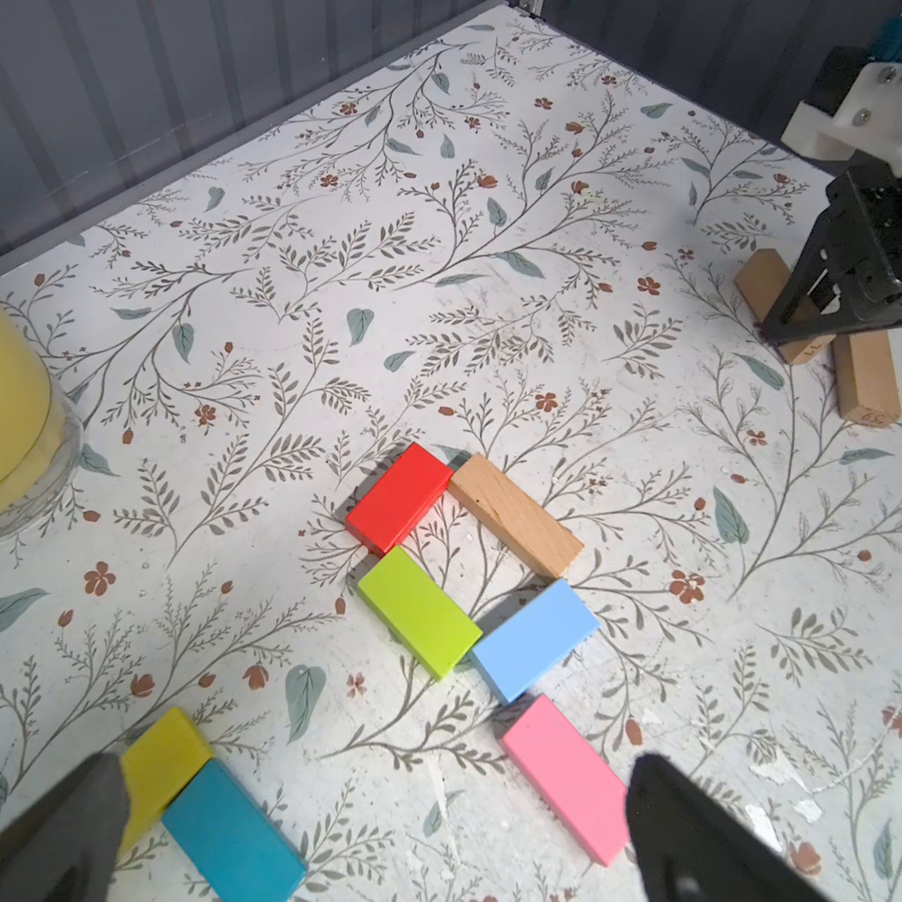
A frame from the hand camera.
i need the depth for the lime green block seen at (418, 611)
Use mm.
The depth is 266 mm.
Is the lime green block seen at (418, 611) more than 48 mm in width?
no
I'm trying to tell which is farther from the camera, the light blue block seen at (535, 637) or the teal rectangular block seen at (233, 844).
The light blue block is further.
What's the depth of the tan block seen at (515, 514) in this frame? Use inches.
That's 11.4 in.
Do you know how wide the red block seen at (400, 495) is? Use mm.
It measures about 31 mm.
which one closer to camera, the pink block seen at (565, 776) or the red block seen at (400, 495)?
Pretty sure it's the pink block.
